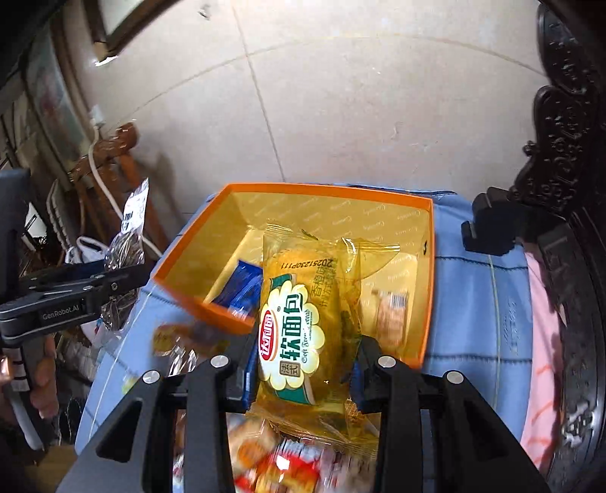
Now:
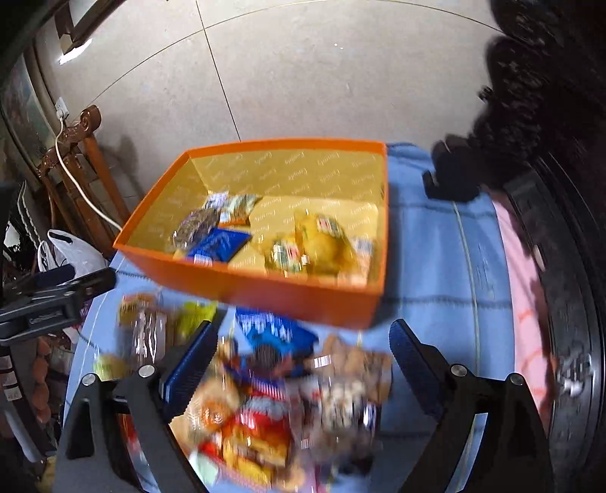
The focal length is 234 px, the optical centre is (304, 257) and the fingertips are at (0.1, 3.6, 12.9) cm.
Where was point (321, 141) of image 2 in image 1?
[368, 192]
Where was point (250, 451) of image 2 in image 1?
[281, 487]
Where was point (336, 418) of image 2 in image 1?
[362, 465]
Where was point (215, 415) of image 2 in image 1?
[252, 453]
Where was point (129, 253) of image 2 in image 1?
[167, 286]
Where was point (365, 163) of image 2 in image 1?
[410, 217]
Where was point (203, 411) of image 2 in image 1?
[241, 450]
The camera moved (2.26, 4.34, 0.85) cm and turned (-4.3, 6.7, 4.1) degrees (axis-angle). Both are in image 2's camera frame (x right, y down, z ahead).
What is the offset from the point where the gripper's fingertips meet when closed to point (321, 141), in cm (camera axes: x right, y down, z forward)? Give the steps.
Match in image 1: (368, 192)
Lens distortion: too large to triangulate
Estimated depth ~ 29.6 cm
Right of the camera ~ 2.4 cm
Down from the camera ~ -16.1 cm
From the fingertips = (right, down, depth) - fingertips = (2.4, -16.1, 29.6) - (0.1, 3.6, 12.9) = (2.3, -19.7, 16.7) cm
Between the fingers? no
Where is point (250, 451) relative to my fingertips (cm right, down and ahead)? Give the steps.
Match in image 1: (281, 487)
Lens distortion: too large to triangulate
Estimated depth ~ 14.5 cm
Right of the camera ~ -4.7 cm
Down from the camera ~ 16.7 cm
From the fingertips = (right, down, depth) - fingertips = (-4.7, 16.7, 14.5) - (0.1, 3.6, 12.9) = (-4.8, 13.1, 1.6) cm
Between the fingers? no
